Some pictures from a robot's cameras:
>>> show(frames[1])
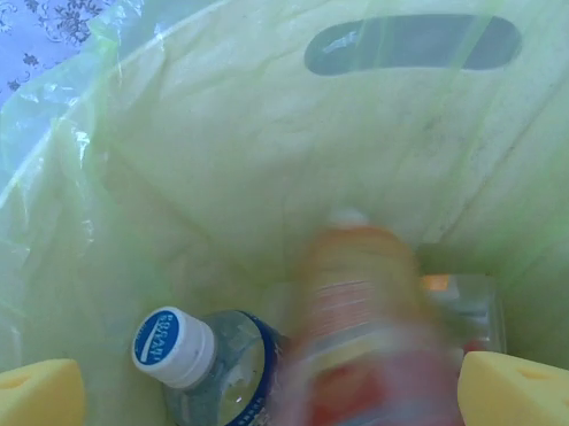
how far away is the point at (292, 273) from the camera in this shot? 32.9 centimetres
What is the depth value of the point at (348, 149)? 24.9 centimetres
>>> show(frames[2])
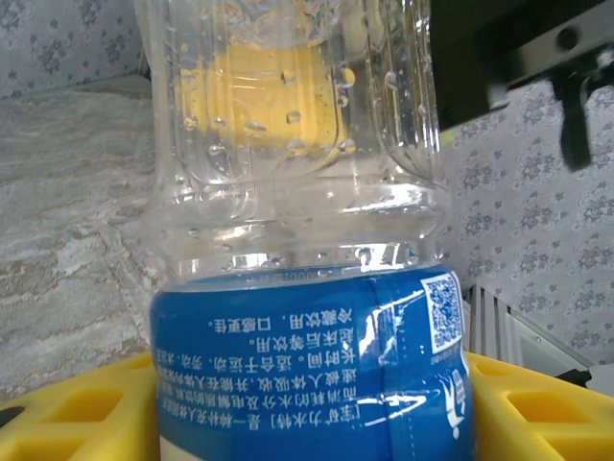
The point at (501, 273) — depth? 67.4 centimetres
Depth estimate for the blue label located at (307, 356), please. 5.3 centimetres
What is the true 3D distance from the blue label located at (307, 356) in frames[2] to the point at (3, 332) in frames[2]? 35.5 centimetres
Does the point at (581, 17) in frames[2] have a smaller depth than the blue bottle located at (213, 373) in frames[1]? yes
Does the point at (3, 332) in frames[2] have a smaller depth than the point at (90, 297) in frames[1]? no
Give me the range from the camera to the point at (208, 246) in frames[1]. 24.4 centimetres
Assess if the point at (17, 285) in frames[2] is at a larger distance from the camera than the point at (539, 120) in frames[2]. no
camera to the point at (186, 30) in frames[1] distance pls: 16.0 centimetres
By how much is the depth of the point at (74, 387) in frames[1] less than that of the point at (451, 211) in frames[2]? 56.5 centimetres
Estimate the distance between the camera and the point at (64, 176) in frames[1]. 14.2 centimetres
